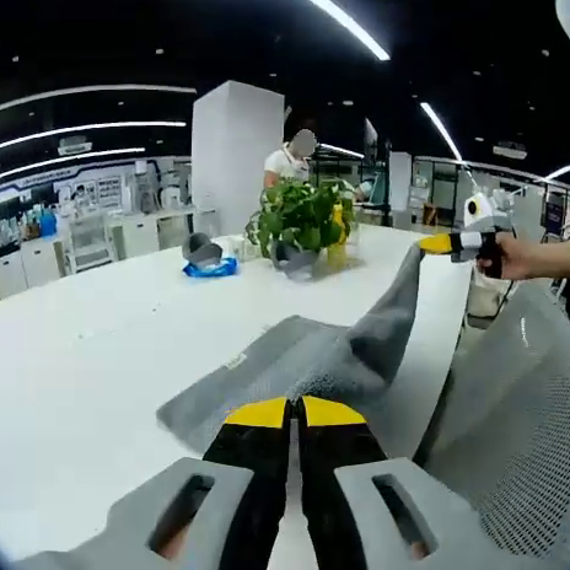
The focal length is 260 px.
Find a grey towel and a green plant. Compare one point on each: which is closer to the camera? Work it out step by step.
Grey towel: pixel (311, 358), depth ≈ 41.0 cm
Green plant: pixel (295, 214), depth ≈ 80.4 cm
Depths: 41.0 < 80.4
Closer: grey towel
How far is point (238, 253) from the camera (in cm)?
91.1
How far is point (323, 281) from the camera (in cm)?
75.3
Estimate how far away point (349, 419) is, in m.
0.085
